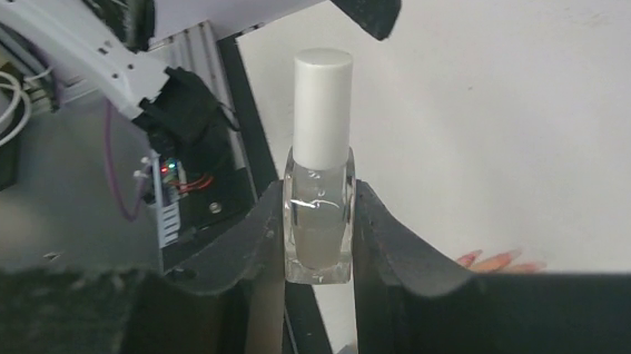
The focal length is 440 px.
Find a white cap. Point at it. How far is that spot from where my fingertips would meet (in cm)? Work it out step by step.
Where the fingertips would meet: pixel (321, 192), depth ≈ 14.9 cm
White cap: pixel (322, 69), depth ≈ 10.9 cm
Ahead = object depth − fingertip depth = 10.9 − 14.9 = -4.0 cm
Right of the fingertips ≈ 0.1 cm
Down from the fingertips ≈ -3.6 cm
Straight-line distance = √(ahead² + right² + down²) = √((-4.0)² + 0.1² + (-3.6)²) = 5.4 cm
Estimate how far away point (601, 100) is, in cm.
50.6
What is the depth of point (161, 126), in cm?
47.4
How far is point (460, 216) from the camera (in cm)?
46.6
